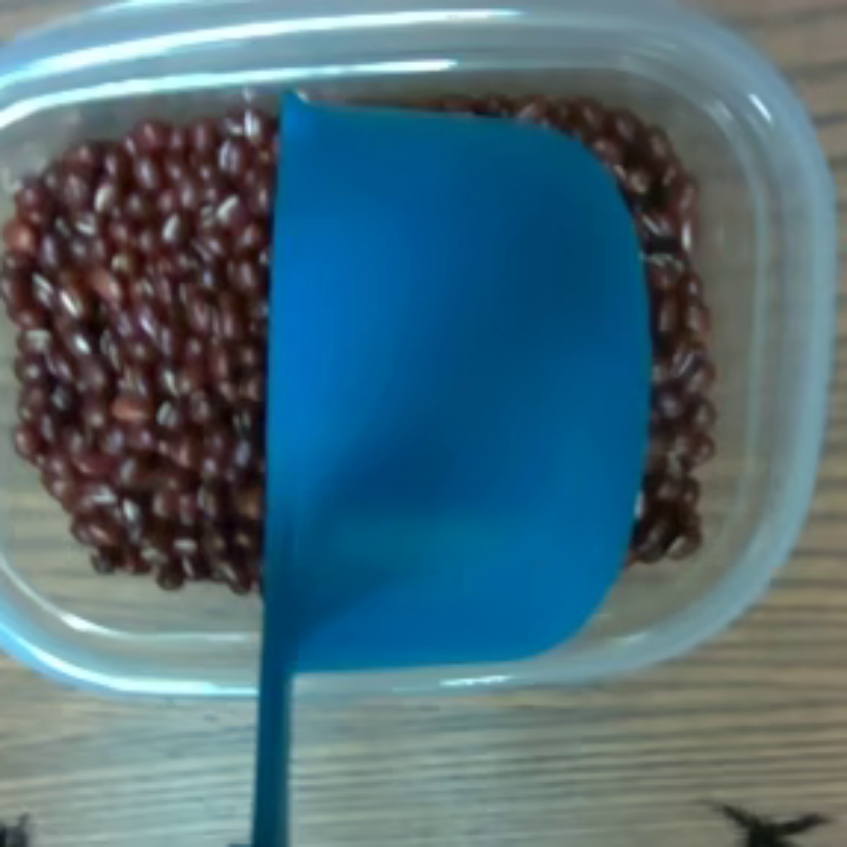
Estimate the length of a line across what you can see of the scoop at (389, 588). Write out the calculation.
Actual size ≈ 4.5 cm
Endpoints: (264, 579), (596, 605)
Size in the image = sqrt((596 - 264)^2 + (605 - 579)^2) = 333 px
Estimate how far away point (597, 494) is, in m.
0.121
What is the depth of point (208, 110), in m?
0.157
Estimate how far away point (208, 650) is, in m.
0.185
